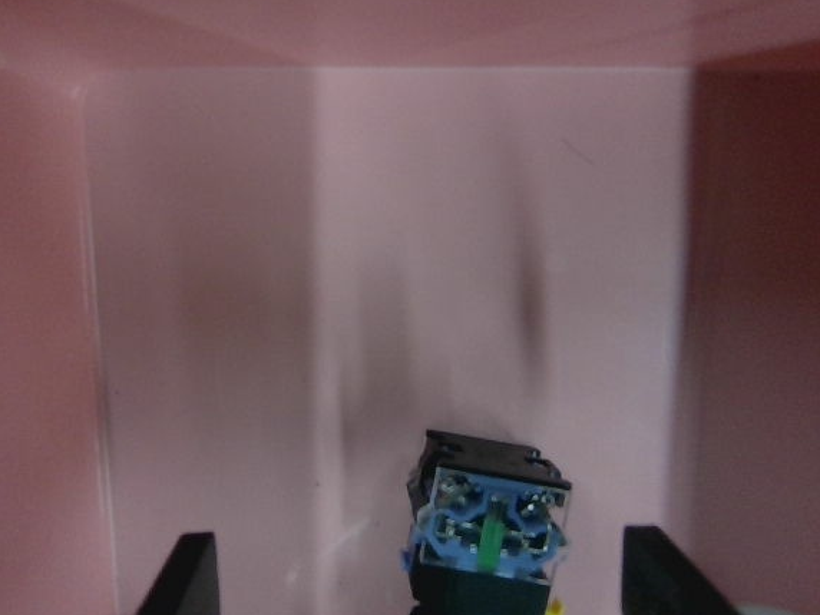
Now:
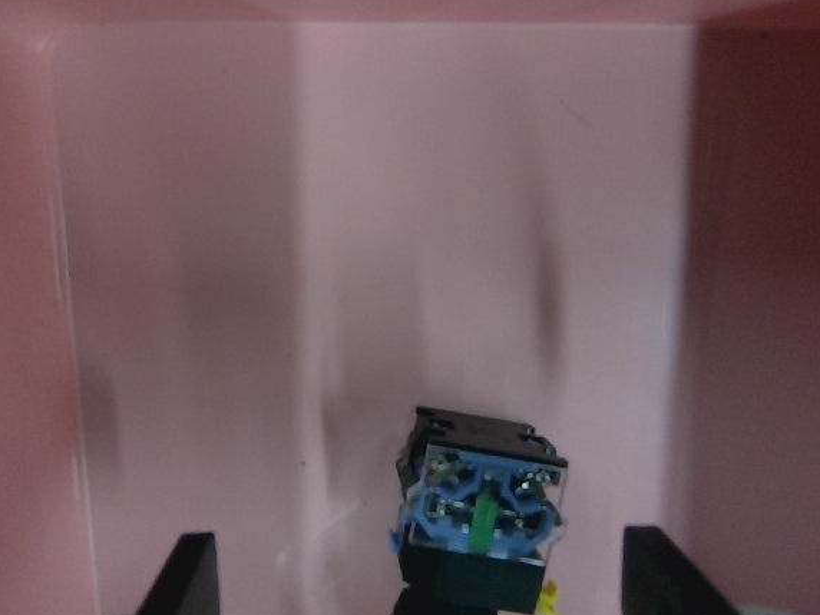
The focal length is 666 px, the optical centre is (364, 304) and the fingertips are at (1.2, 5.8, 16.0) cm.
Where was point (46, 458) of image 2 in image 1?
[69, 461]
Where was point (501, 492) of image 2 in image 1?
[507, 513]
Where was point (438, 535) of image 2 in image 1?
[447, 554]
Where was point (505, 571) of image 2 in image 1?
[512, 590]
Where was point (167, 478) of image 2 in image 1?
[184, 488]
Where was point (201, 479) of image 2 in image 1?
[216, 492]
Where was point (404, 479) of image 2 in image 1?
[415, 500]
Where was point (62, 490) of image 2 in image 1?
[84, 492]
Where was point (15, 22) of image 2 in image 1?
[49, 70]
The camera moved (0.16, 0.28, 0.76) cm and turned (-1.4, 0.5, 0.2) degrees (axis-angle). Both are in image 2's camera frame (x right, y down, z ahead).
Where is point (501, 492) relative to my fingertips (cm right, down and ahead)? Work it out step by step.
In image 1: (507, 513)
Lens distortion: small
With the camera's turn undone = (507, 513) rotated by (1.4, -0.5, -0.2) degrees = (501, 494)
Shift in y = 494 - 492 = 2 px, too small to triangulate
Depth ≈ 15.2 cm
Right of the camera = (x - centre x) × depth / focal length = (501 - 364) × 15.2 / 666 = 3.1 cm
Down from the camera = (y - centre y) × depth / focal length = (492 - 304) × 15.2 / 666 = 4.3 cm
Offset = (right, down, depth) - fingertips = (3.1, 4.3, 15.2) - (1.2, 5.8, 16.0) = (1.9, -1.5, -0.8) cm
Between the fingers? maybe
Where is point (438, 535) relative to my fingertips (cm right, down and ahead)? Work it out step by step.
In image 1: (447, 554)
Lens distortion: small
With the camera's turn undone = (447, 554) rotated by (1.4, -0.5, -0.2) degrees = (441, 535)
Shift in x = 441 - 438 = 3 px, too small to triangulate
Depth ≈ 15.1 cm
Right of the camera = (x - centre x) × depth / focal length = (438 - 364) × 15.1 / 666 = 1.7 cm
Down from the camera = (y - centre y) × depth / focal length = (535 - 304) × 15.1 / 666 = 5.2 cm
Offset = (right, down, depth) - fingertips = (1.7, 5.2, 15.1) - (1.2, 5.8, 16.0) = (0.5, -0.6, -0.9) cm
Between the fingers? yes
